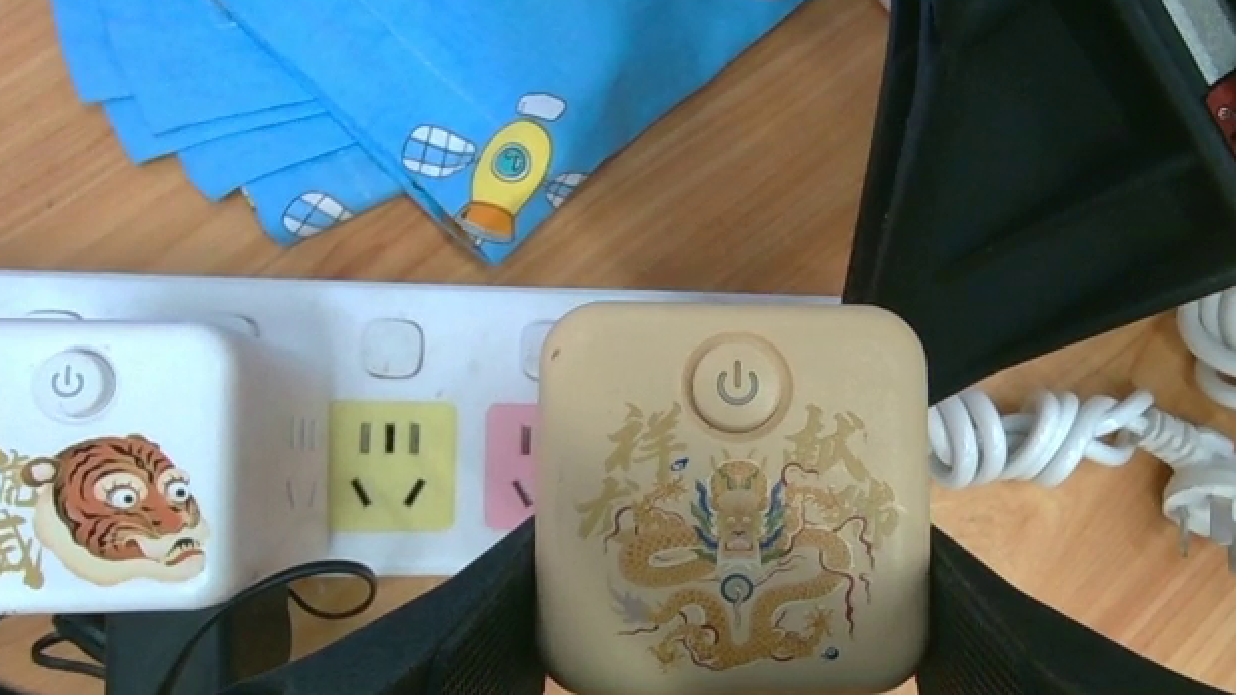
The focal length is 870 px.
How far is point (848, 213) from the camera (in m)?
0.283
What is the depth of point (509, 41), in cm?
25.4
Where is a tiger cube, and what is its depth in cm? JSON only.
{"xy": [123, 455], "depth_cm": 16.3}
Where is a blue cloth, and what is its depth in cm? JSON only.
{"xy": [493, 53], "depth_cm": 25.4}
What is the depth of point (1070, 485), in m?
0.286
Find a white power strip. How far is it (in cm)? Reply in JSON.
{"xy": [411, 343], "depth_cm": 23.0}
